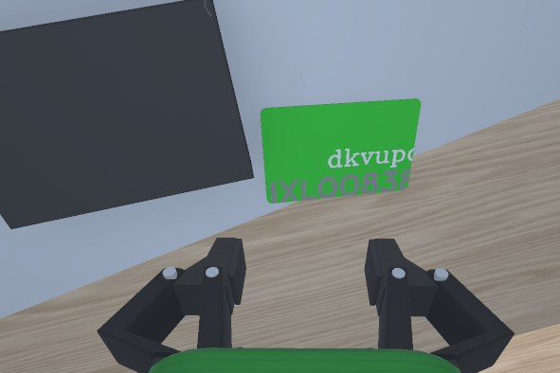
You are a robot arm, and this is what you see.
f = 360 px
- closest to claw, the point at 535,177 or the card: card
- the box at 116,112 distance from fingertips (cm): 9.8
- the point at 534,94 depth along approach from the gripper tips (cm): 9.8
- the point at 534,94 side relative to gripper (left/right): right
